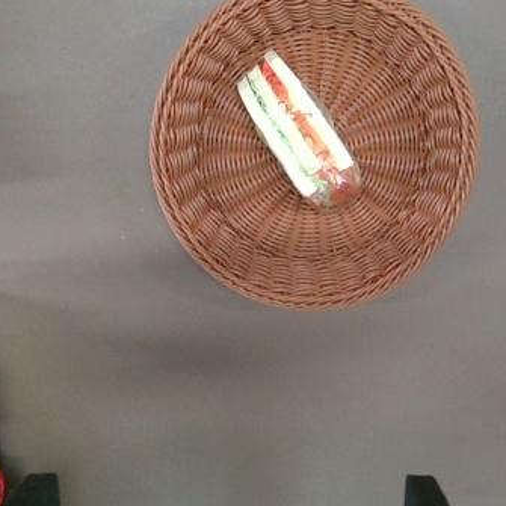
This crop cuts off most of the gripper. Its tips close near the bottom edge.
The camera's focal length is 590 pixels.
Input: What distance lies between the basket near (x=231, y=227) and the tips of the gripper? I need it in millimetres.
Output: 442
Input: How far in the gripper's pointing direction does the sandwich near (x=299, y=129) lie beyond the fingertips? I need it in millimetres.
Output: 336
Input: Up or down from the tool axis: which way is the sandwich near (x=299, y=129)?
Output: up
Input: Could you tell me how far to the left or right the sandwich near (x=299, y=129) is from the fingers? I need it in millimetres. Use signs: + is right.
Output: +30
